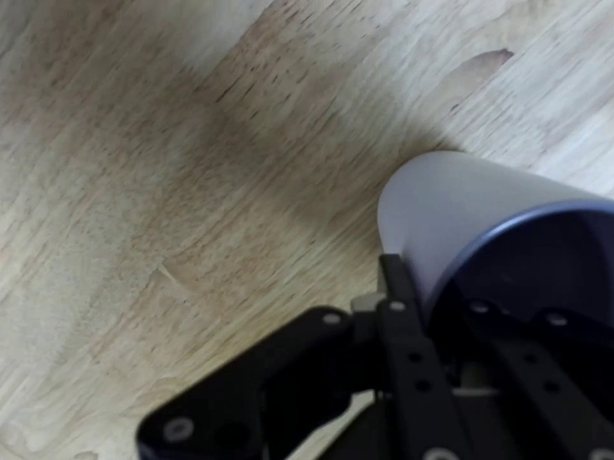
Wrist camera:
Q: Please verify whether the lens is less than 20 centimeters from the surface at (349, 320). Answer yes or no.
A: yes
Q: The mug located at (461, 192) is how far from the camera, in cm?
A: 15.8 centimeters
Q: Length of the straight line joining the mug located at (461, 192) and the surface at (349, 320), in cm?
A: 6.7 centimeters
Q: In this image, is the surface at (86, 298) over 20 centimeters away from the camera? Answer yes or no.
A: yes
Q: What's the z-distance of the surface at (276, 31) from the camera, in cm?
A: 24.0 centimeters
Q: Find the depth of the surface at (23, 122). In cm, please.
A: 27.0 centimeters
